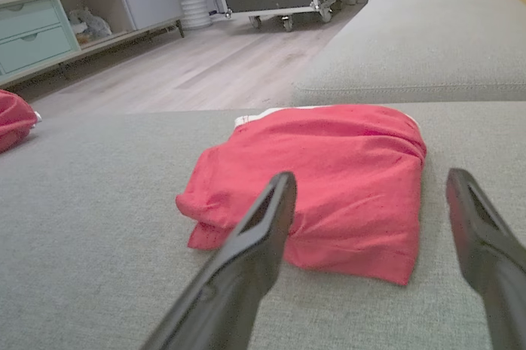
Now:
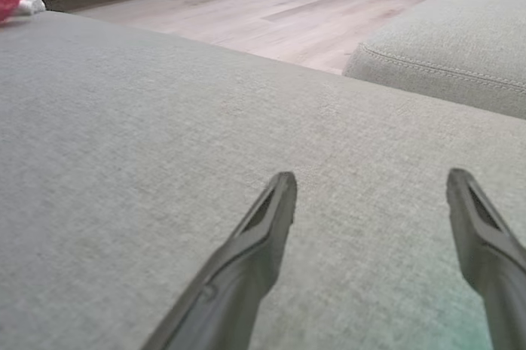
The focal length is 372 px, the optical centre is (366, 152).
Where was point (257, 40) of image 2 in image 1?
[179, 108]
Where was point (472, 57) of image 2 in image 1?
[368, 78]
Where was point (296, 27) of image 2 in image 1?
[211, 89]
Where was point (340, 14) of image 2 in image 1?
[247, 68]
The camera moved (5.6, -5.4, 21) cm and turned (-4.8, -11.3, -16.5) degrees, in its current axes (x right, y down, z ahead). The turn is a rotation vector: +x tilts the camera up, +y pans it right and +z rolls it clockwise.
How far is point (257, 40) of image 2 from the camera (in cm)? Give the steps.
Same point in image 1: (179, 108)
Lens distortion: small
Corrected for the turn = (179, 108) rotated by (4.8, 11.3, 16.5) degrees = (283, 42)
Disparity in x = 283 - 257 = 26 px
Pixels from centre = 283 - 366 = -83 px
Depth = (focal length * move right - pixels from centre * move ahead) / disparity = (372 * 5.6 - (-83) * 21) / 26 = (2083.2 - (-1743)) / 26 = 3826.2 / 26 = 147.2 cm
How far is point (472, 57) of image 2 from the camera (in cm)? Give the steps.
Same point in image 1: (368, 78)
Lens distortion: small
Corrected for the turn = (368, 78) rotated by (4.8, 11.3, 16.5) degrees = (469, 58)
Disparity in x = 469 - 472 = -3 px, too small to triangulate
Depth: about 41.2 cm
